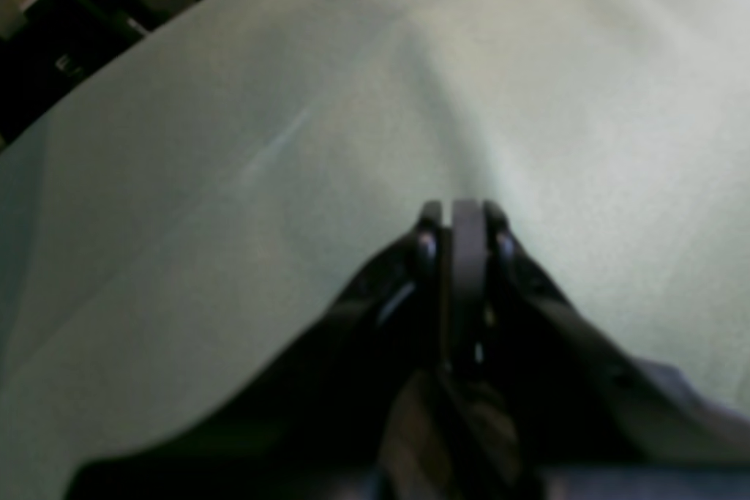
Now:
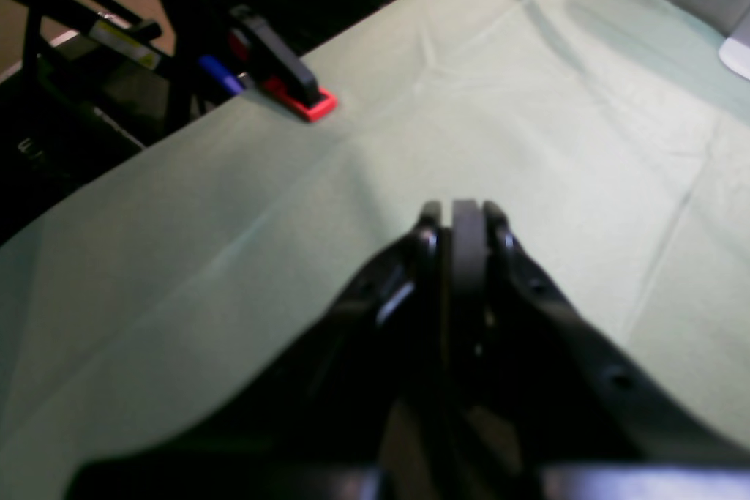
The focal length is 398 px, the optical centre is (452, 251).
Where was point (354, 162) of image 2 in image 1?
[416, 43]
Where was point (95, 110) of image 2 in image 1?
[130, 21]
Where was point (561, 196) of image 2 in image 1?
[689, 91]
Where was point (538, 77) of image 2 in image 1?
out of view
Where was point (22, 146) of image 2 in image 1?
[60, 64]
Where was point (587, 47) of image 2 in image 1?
out of view
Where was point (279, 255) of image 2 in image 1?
[325, 161]
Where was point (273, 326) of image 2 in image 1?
[321, 248]
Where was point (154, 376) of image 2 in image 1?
[182, 304]
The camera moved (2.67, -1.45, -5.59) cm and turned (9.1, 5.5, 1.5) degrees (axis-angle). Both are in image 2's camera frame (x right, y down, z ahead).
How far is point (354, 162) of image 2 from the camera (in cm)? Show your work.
In image 1: (416, 43)
Lens distortion: small
Corrected for the turn = (416, 43) rotated by (-9.1, -5.5, -1.5) degrees = (376, 117)
Parallax in y = 117 − 162 = -45 px
Pixels from centre = 117 − 251 = -134 px
Depth = (focal length × move down − pixels from centre × move ahead) ÷ parallax = (398 × (-1.45) − (-134) × (-5.59)) ÷ (-45) = (-577.1 − 749.06) ÷ (-45) = -1326.16 ÷ (-45) = 29.5 cm
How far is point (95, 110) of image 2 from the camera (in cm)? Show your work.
In image 1: (130, 21)
Lens distortion: small
Corrected for the turn = (130, 21) rotated by (-9.1, -5.5, -1.5) degrees = (85, 92)
Parallax in y = 92 − 110 = -18 px
Pixels from centre = 92 − 251 = -159 px
Depth = (focal length × move down − pixels from centre × move ahead) ÷ parallax = (398 × (-1.45) − (-159) × (-5.59)) ÷ (-18) = (-577.1 − 888.81) ÷ (-18) = -1465.91 ÷ (-18) = 81.4 cm
